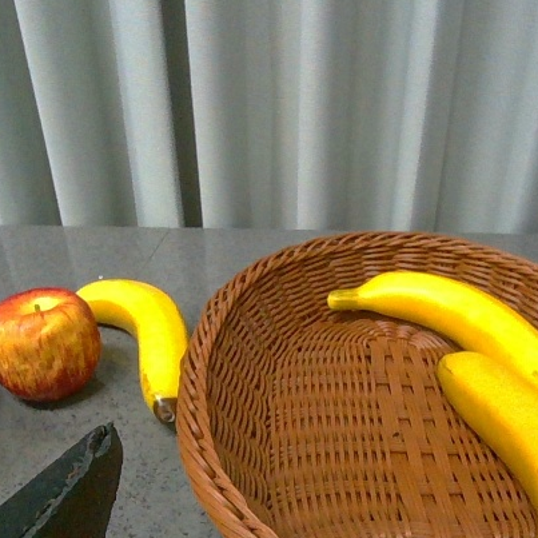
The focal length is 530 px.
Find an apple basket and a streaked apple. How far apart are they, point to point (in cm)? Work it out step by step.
Apple basket: at (334, 466), depth ≈ 28.8 cm
Streaked apple: at (40, 333), depth ≈ 32.6 cm
Gap in the image plane ≈ 19.0 cm
Depth gap = 32.6 − 28.8 = 3.8 cm
Total distance = √(gap in the image plane² + depth gap²) = √(19.0² + 3.8²) = 19.4 cm
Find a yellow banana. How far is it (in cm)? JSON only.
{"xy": [458, 310], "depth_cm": 37.3}
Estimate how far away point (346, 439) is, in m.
0.306
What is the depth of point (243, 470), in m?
0.267
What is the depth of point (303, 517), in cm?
25.9
